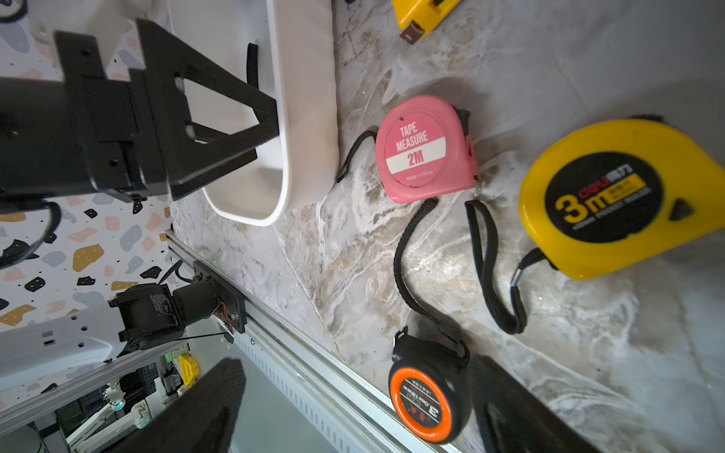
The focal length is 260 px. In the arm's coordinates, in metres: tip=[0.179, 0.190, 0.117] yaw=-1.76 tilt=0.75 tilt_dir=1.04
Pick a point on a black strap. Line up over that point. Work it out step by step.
Black strap: pixel (429, 205)
Spot straight below the gripper: (462, 276)
Offset right in the image ~ -0.024 m
Offset up in the image ~ 0.043 m
Image right, in the arm's axes = (cos(yaw), sin(yaw)) = (cos(-1.76), sin(-1.76)) = (-0.188, -0.982)
Image up, in the arm's axes = (-sin(yaw), cos(yaw)) = (0.982, -0.188)
Move = offset right * image right + offset up * image up = -0.024 * (-0.188, -0.982) + 0.043 * (0.982, -0.188) = (0.047, 0.015) m
Goal = tip + move = (0.179, 0.190) + (0.047, 0.015) = (0.226, 0.205) m
Distance to move = sqrt(0.047**2 + 0.015**2) = 0.049 m
Lined up already (within 0.02 m)? 0.049 >= 0.02, so no
